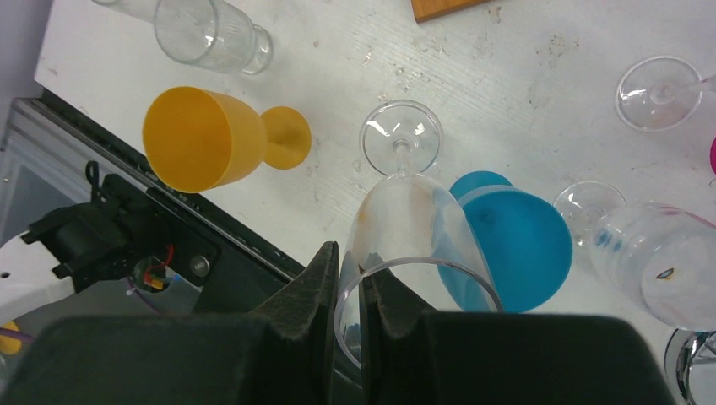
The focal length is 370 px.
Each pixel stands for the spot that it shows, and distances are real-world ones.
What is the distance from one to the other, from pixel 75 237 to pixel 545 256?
1.430ft

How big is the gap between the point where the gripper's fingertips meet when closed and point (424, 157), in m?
0.187

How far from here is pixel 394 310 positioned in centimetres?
7.8

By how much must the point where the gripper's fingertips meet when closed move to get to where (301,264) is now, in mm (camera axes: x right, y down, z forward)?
(-65, 61, 314)

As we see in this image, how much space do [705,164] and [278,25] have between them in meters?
0.452

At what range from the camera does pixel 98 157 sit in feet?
1.695

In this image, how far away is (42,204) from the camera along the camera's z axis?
56.6cm

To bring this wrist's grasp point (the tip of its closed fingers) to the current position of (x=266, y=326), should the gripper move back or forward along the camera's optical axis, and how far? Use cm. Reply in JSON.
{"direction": "back", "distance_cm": 11.1}

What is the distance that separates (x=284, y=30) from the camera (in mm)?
414

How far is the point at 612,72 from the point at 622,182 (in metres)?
0.107

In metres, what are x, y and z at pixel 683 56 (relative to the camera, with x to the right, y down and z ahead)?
(0.295, -0.131, 0.325)

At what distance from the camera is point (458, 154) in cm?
39.1

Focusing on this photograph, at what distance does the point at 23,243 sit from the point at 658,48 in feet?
2.047

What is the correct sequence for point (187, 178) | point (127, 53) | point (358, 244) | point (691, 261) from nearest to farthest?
point (358, 244), point (691, 261), point (187, 178), point (127, 53)

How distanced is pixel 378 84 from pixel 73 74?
43.2 centimetres

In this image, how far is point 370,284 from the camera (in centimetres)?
9.6

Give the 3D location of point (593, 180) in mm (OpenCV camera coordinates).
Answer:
(239, -22, 363)

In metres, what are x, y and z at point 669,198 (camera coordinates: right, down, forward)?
(0.304, -0.003, 0.349)

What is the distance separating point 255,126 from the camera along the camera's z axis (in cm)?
30.8

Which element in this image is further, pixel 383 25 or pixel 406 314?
pixel 383 25

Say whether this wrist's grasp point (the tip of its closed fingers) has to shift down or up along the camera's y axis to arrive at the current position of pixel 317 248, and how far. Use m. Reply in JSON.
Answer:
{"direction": "down", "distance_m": 0.039}

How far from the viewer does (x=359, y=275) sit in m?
0.108

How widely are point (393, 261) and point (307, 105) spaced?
1.150 feet

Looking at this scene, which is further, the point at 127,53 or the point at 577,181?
the point at 127,53

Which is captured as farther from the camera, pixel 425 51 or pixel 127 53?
pixel 127 53

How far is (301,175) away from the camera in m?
0.442

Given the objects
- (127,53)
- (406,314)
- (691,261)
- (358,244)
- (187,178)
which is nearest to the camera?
(406,314)
